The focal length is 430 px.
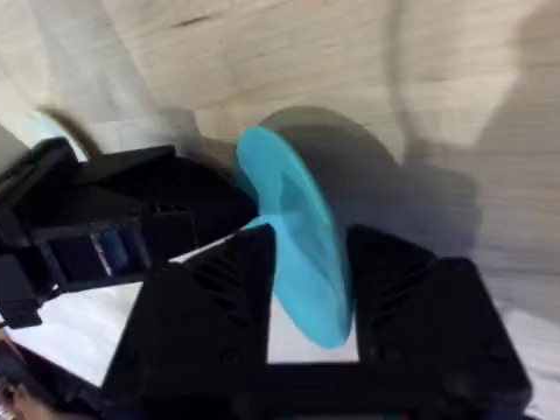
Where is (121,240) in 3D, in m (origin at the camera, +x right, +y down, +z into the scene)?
(-0.073, 0.014, 0.205)

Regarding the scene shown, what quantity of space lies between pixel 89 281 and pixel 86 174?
0.208 ft

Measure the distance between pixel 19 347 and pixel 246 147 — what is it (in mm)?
1426

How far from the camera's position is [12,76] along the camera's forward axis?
1.163ft

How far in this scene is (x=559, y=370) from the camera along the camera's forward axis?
0.625 ft

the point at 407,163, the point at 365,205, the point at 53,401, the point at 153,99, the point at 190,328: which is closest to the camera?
the point at 190,328

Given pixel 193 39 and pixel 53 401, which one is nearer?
pixel 193 39

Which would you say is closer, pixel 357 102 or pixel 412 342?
pixel 412 342

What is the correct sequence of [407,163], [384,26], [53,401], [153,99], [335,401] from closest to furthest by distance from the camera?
[335,401], [384,26], [407,163], [153,99], [53,401]

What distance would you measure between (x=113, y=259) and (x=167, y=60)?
113 millimetres

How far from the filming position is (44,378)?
133.5cm

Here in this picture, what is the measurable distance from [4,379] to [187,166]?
150.1 centimetres

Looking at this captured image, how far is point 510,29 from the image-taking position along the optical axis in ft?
0.452

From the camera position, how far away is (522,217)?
0.166 metres

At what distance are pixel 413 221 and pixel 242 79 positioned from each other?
11.0 centimetres

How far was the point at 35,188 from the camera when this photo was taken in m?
0.210

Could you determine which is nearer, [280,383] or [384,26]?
[280,383]

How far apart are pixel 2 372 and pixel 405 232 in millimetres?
1557

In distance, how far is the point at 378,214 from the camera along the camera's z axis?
8.16 inches

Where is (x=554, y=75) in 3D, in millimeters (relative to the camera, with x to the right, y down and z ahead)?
(92, -45, 136)

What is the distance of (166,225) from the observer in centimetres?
21.0

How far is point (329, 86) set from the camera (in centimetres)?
18.9

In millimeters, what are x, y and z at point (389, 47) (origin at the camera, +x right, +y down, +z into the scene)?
(43, -64, 165)
